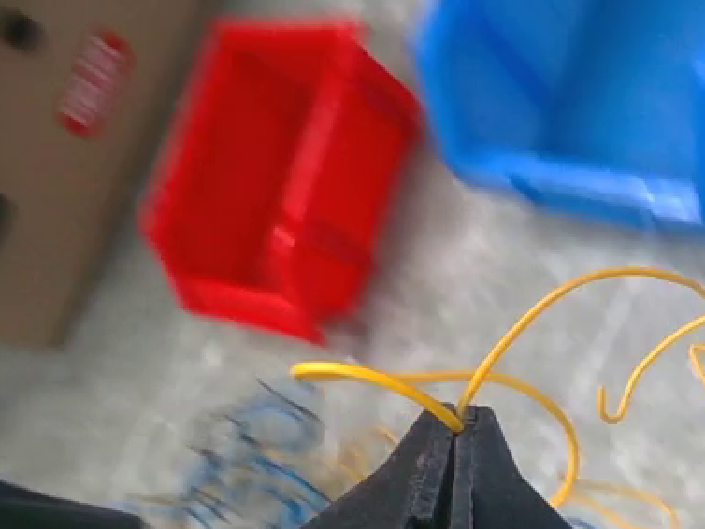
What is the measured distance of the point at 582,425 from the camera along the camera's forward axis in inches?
15.30

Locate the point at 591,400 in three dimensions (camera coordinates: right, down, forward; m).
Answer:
(0.119, 0.068, 0.389)

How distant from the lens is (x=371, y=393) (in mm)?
474

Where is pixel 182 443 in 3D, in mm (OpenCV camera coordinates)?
(-110, 119, 554)

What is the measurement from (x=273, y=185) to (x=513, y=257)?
197 mm

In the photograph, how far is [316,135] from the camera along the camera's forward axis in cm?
45.5

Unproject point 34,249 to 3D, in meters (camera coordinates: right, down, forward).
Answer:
(-0.222, -0.009, 0.623)

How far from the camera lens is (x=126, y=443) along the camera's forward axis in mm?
588

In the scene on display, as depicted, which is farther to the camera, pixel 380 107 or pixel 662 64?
pixel 380 107

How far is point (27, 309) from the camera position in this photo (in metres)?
0.633

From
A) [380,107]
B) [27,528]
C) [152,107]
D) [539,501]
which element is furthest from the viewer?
[152,107]

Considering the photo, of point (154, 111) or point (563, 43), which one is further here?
point (154, 111)

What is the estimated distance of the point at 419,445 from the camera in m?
0.117

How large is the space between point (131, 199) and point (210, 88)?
0.174m

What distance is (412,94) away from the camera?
51.6cm

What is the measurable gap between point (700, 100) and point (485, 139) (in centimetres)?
14.0

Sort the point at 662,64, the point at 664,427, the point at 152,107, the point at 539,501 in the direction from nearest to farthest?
the point at 539,501 < the point at 664,427 < the point at 662,64 < the point at 152,107

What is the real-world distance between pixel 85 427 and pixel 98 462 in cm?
3.3

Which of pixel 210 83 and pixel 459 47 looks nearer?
pixel 459 47

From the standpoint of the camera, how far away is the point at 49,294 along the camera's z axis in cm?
64.1

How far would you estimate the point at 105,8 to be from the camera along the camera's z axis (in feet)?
2.023

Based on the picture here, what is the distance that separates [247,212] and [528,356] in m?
0.229

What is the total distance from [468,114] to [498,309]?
10.7cm
